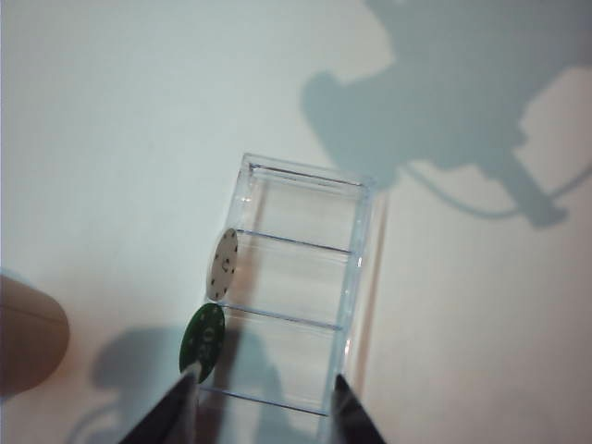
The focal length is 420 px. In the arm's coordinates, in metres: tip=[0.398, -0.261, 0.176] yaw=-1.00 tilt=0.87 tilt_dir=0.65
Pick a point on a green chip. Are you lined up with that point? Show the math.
Green chip: pixel (202, 341)
Spot straight below the gripper: (307, 385)
Offset right in the image: about -0.048 m
Offset up in the image: about 0.019 m
Image right, in the arm's axes = (cos(yaw), sin(yaw)) = (cos(-1.00), sin(-1.00)) = (0.540, -0.841)
Image up, in the arm's axes = (-sin(yaw), cos(yaw)) = (0.841, 0.540)
Move = offset right * image right + offset up * image up = -0.048 * (0.540, -0.841) + 0.019 * (0.841, 0.540) = (-0.010, 0.051) m
Goal = tip + move = (0.398, -0.261) + (-0.010, 0.051) = (0.388, -0.210) m
Length of the move = sqrt((-0.010)^2 + 0.051^2) = 0.052 m
Lined up (within 0.02 m)? 0.052 >= 0.02, so no
